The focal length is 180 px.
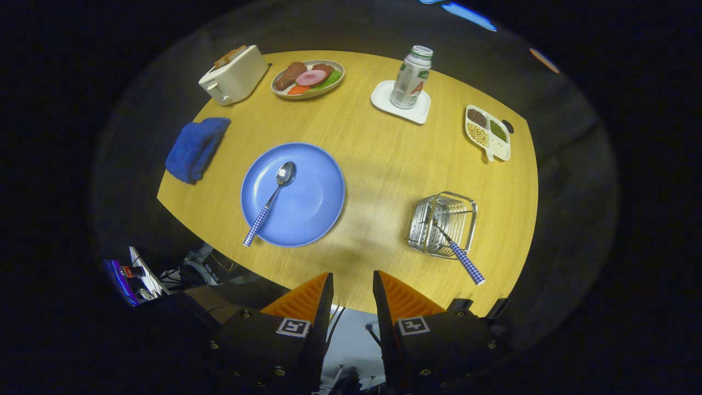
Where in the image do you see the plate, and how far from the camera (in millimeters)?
[307, 213], 320 millimeters

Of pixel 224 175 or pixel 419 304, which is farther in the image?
pixel 224 175

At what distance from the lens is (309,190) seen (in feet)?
1.07

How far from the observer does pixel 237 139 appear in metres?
0.35

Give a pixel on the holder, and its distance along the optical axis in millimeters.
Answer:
(443, 224), 326 millimeters

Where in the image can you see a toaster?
(234,75)

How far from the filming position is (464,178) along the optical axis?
0.34 meters

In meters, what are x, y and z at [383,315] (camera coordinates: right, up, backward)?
(0.016, -0.074, -0.085)

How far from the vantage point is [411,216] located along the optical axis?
0.33 meters

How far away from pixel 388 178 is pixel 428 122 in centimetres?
20.1

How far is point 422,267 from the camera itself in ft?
1.03

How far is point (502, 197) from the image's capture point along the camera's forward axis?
34.0 centimetres

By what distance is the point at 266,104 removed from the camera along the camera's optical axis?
365 millimetres

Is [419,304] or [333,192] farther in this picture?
[333,192]

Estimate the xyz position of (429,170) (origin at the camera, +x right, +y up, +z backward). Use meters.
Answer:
(0.151, 0.080, -0.343)

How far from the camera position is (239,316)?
0.193ft

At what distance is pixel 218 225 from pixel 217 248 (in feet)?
0.21

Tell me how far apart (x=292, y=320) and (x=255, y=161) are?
0.33 metres

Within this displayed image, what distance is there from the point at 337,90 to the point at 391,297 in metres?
0.49
